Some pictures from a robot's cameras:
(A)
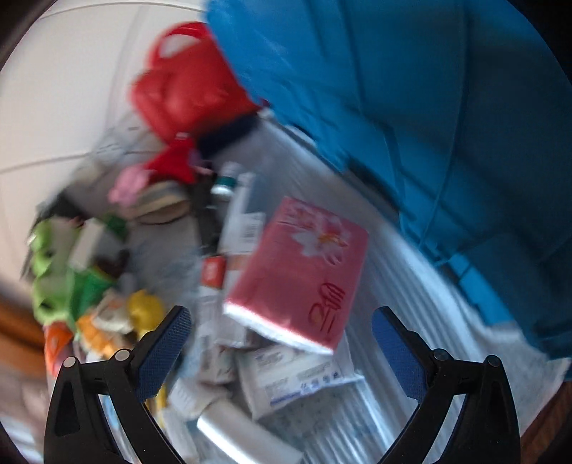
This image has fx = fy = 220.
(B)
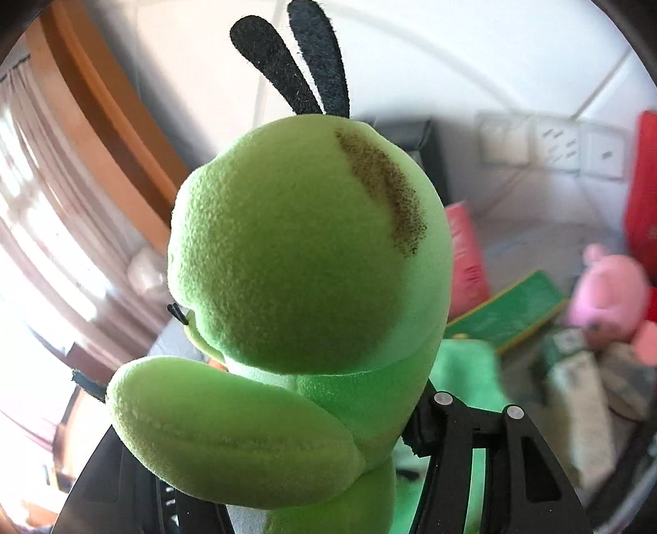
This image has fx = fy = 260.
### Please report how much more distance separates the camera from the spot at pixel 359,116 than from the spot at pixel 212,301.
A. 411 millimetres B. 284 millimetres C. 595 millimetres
B

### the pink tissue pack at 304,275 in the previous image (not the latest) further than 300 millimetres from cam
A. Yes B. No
B

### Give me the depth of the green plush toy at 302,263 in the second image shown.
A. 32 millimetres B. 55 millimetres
B

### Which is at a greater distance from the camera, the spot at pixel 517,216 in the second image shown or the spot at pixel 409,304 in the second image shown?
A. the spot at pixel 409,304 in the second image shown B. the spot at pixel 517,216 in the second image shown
B

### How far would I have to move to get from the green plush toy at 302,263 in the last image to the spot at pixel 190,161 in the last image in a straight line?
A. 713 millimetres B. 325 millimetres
A

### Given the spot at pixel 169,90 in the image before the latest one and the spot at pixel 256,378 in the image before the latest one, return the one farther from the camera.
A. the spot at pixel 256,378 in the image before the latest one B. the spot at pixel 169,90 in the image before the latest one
B

